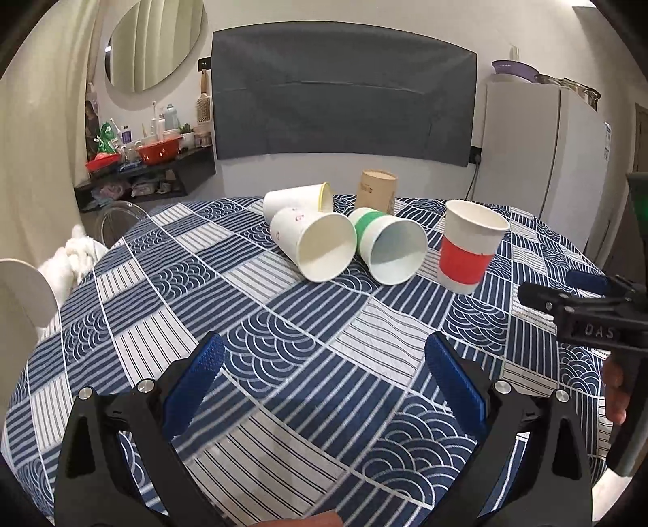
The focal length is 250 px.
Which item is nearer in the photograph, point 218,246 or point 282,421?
point 282,421

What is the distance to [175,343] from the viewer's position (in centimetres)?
18.4

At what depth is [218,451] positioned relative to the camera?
0.115 metres

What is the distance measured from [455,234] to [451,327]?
91mm

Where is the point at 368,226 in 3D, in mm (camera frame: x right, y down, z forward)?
(47, -40, 255)

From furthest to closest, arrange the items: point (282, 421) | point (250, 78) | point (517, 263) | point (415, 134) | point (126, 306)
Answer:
point (415, 134), point (250, 78), point (517, 263), point (126, 306), point (282, 421)

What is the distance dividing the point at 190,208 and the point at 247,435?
438 mm

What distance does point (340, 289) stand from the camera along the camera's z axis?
0.256 meters

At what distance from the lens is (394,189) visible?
0.324 m

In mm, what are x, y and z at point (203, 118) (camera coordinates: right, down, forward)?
(-491, -603, 817)

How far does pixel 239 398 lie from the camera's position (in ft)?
0.495

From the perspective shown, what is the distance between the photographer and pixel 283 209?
0.296m

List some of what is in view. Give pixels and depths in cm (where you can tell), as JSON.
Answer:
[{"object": "fridge", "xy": [539, 166]}, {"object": "brown cup", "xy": [377, 191], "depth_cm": 32.0}, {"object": "cluttered shelf", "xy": [146, 162], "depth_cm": 62.8}]

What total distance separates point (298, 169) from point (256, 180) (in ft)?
0.618

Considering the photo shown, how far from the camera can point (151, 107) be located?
729 millimetres

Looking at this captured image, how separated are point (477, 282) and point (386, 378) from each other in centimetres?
15.9

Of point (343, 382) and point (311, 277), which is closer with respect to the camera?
point (343, 382)

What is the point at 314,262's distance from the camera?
0.871ft
